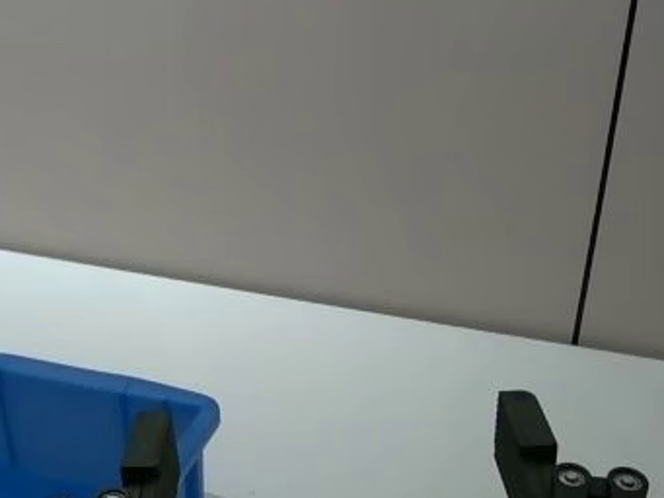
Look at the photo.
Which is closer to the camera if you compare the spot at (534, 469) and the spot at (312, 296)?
the spot at (534, 469)
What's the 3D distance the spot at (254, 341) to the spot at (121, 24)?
264 mm
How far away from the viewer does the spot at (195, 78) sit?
584 mm
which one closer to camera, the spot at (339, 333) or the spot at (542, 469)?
the spot at (542, 469)
